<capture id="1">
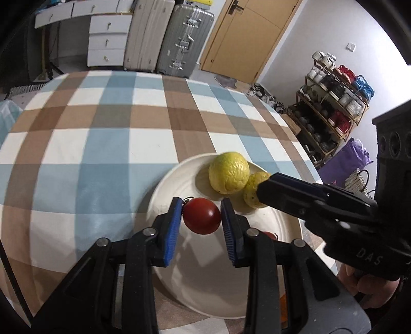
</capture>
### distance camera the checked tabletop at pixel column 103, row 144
22.7 cm

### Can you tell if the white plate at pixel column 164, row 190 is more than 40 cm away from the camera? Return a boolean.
False

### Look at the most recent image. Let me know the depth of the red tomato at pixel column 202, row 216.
10.5 cm

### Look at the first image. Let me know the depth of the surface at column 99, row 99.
28.7 cm

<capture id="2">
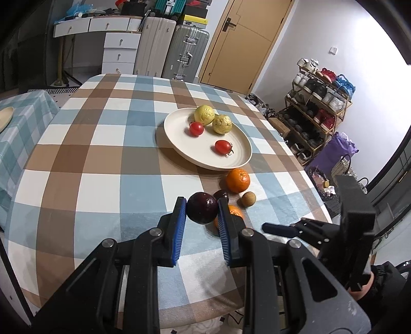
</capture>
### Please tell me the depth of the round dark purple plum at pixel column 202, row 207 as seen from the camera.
11.6 cm

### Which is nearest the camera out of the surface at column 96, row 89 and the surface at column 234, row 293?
The surface at column 234, row 293

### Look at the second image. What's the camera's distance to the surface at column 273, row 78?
260.1 cm

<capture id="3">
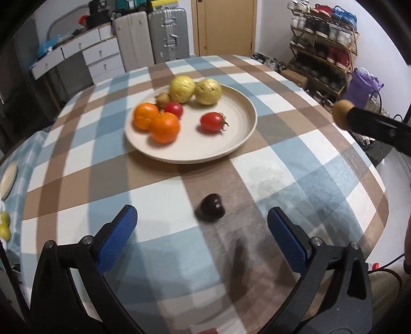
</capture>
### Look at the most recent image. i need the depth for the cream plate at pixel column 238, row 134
27.1 cm

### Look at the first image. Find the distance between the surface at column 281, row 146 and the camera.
42.4 cm

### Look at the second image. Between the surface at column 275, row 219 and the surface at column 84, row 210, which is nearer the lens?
The surface at column 84, row 210

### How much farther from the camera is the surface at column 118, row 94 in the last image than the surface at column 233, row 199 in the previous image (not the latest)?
9.8 cm

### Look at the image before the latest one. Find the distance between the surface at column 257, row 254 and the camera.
6.0 cm

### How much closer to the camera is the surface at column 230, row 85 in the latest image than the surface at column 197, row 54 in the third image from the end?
96.8 cm

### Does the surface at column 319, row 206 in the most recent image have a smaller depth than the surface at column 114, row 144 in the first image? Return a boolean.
True

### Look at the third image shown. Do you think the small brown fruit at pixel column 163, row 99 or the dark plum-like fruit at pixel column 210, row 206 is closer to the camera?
The dark plum-like fruit

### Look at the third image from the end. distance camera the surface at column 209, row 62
228.8 cm

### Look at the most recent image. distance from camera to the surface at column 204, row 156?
24.9 cm

